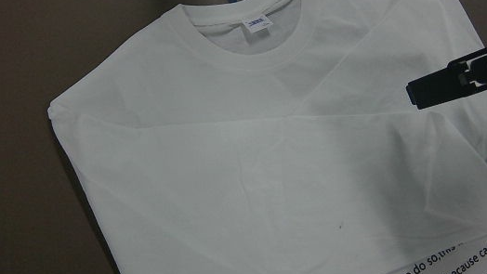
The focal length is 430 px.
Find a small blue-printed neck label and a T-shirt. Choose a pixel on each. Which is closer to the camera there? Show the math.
Small blue-printed neck label: pixel (258, 23), depth ~ 50.6 cm
T-shirt: pixel (262, 172), depth ~ 44.9 cm
Compare the depths: 44.9 < 50.6
Closer: T-shirt
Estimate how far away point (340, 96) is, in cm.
49.5
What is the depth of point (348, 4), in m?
0.542
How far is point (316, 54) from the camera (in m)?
0.510
